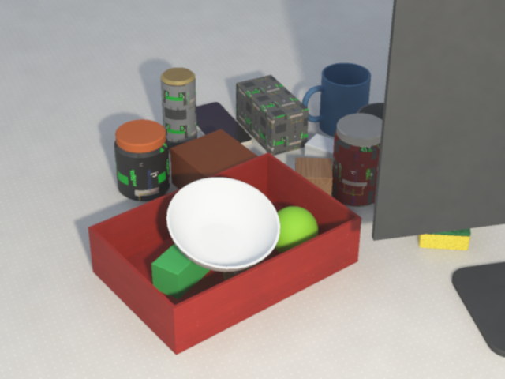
camera to the mug at pixel (x=339, y=95) distance pls
Measure in meters. Answer in a sentence.
It's roughly 1.60 m from the lens.

camera to the bowl at pixel (x=222, y=224) distance pls
Measure in meters. Answer in a sentence.
It's roughly 1.35 m from the lens.

camera to the can at pixel (x=179, y=106) distance pls
Measure in meters. Answer in a sentence.
It's roughly 1.54 m from the lens.

camera to the jar at pixel (x=142, y=159) distance pls
Measure in meters. Answer in a sentence.
It's roughly 1.45 m from the lens.

camera to the point at (x=311, y=152) distance pls
Measure in meters. Answer in a sentence.
It's roughly 1.56 m from the lens.

camera to the point at (x=30, y=361) distance pls
Measure in meters. Answer in a sentence.
It's roughly 1.22 m from the lens.

From the camera's point of view, which is nearer: the point at (x=106, y=147) or the point at (x=86, y=27)? Answer in a sentence.
The point at (x=106, y=147) is the nearer one.

